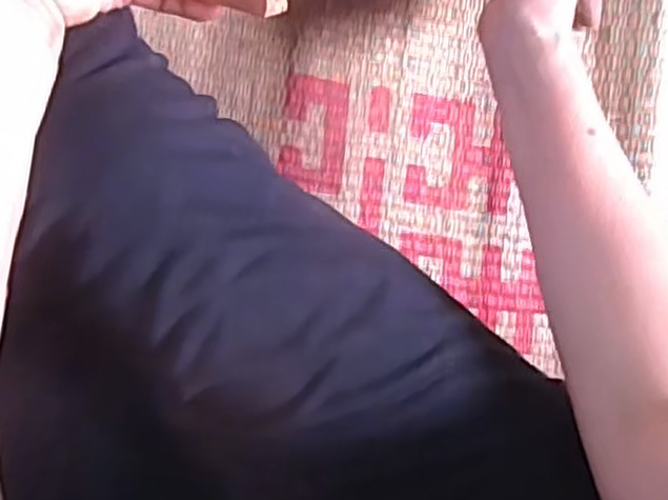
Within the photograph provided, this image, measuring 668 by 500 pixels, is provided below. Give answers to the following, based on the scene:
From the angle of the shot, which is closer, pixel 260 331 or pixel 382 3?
pixel 260 331

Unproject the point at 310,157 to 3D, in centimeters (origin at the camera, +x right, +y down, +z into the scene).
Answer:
(-1.4, -6.3, 53.0)

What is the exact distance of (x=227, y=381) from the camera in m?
0.353

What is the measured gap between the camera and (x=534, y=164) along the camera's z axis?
394 mm

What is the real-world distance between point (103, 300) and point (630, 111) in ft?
1.181

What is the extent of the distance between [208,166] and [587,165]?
7.12 inches

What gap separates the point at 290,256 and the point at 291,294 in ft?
0.052

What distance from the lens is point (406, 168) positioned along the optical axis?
52.9 cm

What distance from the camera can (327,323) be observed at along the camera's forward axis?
348 millimetres

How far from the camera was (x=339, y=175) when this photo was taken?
0.531 meters

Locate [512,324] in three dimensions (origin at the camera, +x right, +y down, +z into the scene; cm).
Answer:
(12.3, 5.0, 53.4)

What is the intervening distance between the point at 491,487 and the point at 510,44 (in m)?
0.222

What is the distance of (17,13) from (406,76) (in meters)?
0.272

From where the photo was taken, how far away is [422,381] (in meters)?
0.361

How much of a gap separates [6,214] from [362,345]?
150 millimetres

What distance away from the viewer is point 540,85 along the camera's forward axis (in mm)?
393

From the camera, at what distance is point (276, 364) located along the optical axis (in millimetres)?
349

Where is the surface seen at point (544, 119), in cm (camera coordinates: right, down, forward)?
(10.9, -6.7, 38.9)

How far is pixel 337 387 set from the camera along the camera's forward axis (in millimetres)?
353
